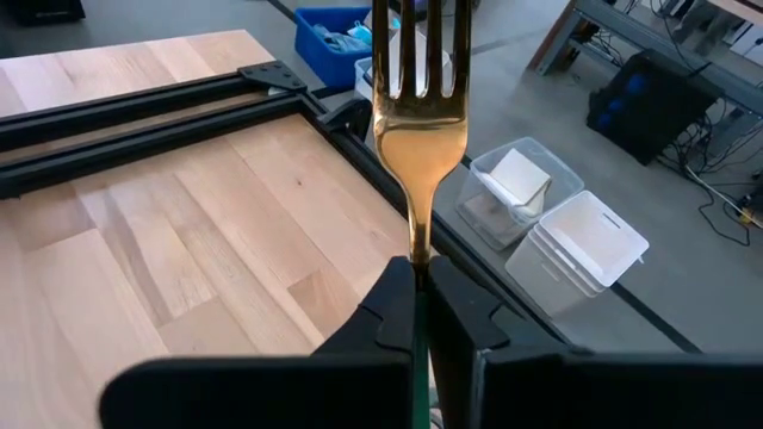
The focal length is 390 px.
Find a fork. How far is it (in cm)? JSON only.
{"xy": [420, 120], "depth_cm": 10.3}
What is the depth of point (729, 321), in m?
1.787
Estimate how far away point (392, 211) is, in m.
0.418
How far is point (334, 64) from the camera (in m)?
2.017
